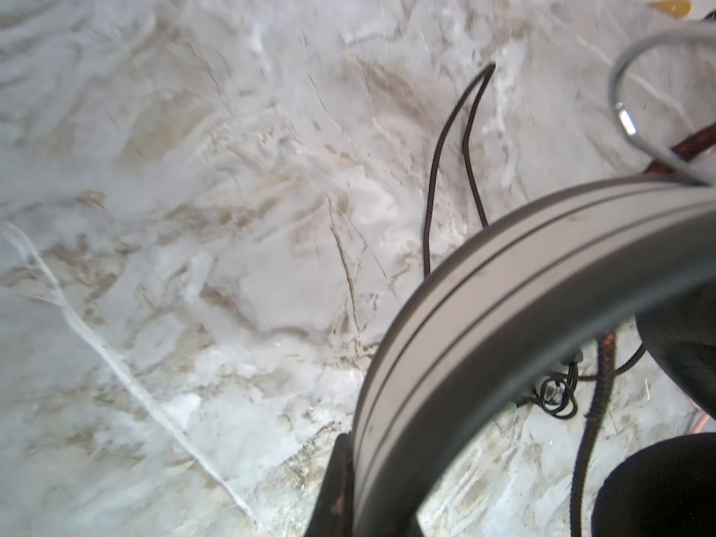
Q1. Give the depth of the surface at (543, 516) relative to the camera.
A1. approximately 207 millimetres

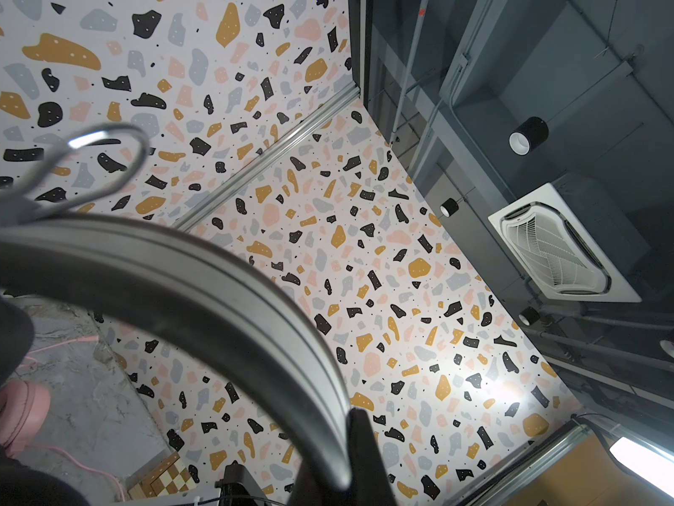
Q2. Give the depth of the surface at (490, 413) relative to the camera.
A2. approximately 741 millimetres

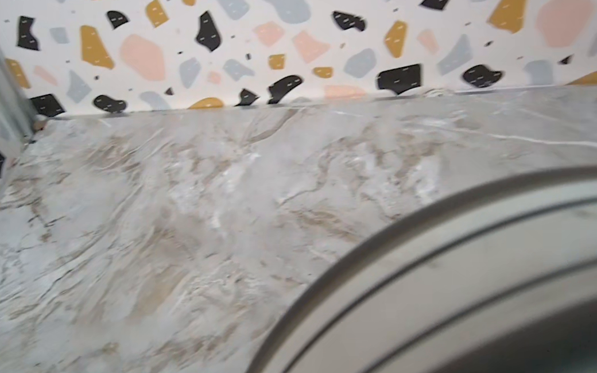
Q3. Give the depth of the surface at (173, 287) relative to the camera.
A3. approximately 322 millimetres

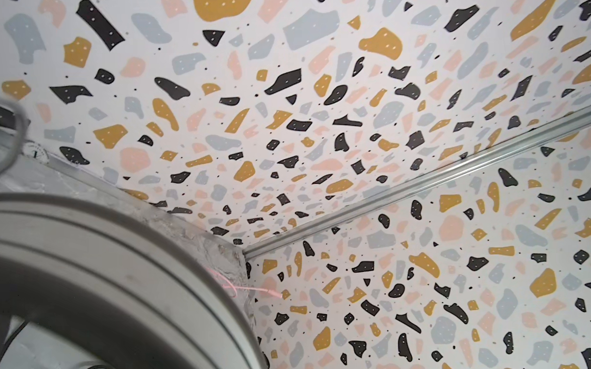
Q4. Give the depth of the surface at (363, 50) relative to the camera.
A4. approximately 504 millimetres

